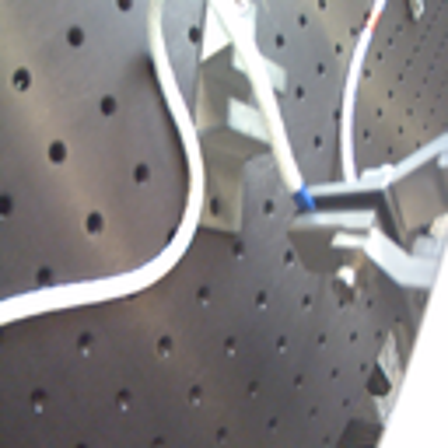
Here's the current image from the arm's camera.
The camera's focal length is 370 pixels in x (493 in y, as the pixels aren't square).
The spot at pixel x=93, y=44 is 0 mm above the tabletop.
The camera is 137 mm above the tabletop.
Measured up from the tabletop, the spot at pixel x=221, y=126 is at 24 mm.
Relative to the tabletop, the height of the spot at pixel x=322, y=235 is 60 mm.
